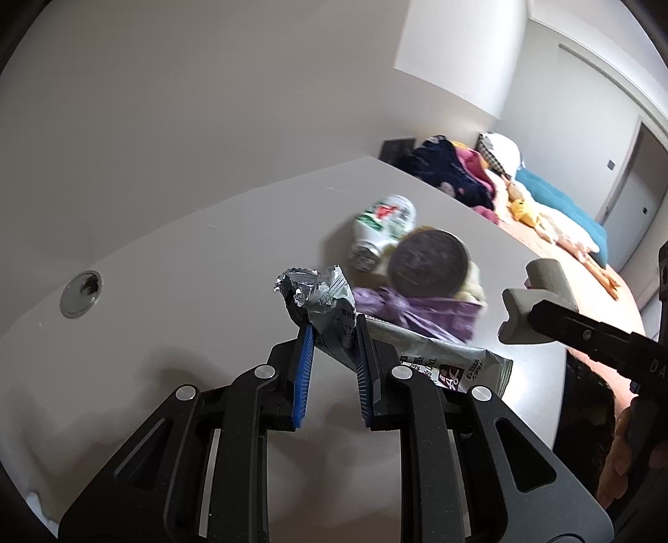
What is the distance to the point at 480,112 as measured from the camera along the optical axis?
1.135 meters

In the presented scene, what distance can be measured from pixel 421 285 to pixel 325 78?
1.072 ft

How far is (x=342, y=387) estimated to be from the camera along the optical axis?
0.178 meters

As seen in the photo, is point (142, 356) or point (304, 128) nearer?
point (142, 356)

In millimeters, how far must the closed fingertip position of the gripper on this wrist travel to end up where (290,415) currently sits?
67

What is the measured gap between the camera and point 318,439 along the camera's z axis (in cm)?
14.5

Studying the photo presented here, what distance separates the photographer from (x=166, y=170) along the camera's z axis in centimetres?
22.8

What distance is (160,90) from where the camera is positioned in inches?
6.46

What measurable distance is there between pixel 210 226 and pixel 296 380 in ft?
0.860

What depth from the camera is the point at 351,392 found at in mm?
176

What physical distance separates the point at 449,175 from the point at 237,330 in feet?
2.012

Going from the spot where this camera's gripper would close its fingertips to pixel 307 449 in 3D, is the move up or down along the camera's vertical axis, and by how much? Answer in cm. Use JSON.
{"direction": "down", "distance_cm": 8.8}

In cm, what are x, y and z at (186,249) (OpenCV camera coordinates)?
(-16.2, -1.8, 24.7)

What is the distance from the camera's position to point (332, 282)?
4.26 inches

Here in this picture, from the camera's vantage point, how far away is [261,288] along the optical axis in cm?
23.2

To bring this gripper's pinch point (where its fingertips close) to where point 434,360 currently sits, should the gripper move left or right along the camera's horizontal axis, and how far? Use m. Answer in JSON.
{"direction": "right", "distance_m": 0.054}

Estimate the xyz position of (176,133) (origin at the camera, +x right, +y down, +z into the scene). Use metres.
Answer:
(-0.171, -0.142, 0.212)

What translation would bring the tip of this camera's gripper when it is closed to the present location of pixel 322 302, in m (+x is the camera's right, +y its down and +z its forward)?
(-0.005, -0.020, -0.025)

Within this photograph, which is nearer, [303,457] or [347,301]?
[347,301]

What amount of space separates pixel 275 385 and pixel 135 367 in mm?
160

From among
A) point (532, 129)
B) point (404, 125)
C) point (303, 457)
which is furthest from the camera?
point (532, 129)

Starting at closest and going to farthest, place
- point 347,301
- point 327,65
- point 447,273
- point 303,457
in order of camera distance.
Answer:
point 347,301 → point 303,457 → point 447,273 → point 327,65

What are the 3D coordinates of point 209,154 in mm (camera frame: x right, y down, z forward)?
(-151, -133, 263)

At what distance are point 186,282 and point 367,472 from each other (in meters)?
0.222

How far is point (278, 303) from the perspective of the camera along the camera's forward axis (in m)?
0.223

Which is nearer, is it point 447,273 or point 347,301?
point 347,301

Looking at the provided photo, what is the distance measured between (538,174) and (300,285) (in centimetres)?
309.3
